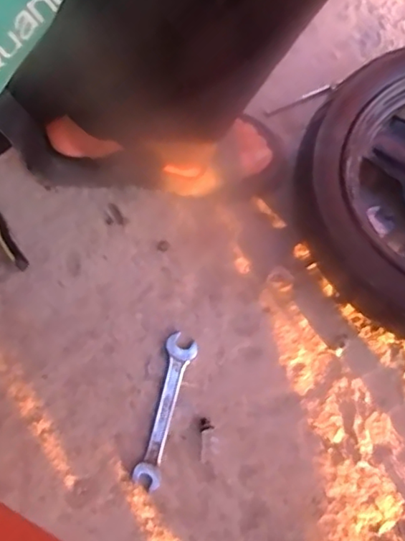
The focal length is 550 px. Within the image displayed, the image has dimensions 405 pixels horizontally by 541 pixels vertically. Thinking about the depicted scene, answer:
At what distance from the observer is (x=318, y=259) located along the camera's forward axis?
585mm

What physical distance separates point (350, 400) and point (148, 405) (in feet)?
0.676

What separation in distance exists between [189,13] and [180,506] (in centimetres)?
44.2

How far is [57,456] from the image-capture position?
0.546 metres

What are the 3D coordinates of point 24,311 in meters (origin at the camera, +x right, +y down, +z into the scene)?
(-0.194, 0.045, 0.600)

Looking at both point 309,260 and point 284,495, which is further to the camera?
point 309,260

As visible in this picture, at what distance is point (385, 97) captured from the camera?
611 millimetres

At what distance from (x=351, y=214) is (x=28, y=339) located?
1.190ft

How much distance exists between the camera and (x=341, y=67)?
719mm

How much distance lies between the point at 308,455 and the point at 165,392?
154 millimetres

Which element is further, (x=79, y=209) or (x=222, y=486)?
(x=79, y=209)

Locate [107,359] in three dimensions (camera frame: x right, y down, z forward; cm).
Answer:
(-9.9, 9.3, 57.9)

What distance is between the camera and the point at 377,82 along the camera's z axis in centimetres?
60.7

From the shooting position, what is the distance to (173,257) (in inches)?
24.30

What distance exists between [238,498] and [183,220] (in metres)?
0.298

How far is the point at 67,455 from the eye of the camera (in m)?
0.547

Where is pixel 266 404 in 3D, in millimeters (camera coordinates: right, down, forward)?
(64, 135, 563)

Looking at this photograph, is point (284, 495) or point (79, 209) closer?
point (284, 495)

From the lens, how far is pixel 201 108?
1.616 feet

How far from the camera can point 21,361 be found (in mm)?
584

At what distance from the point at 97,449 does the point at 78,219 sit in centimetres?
25.6
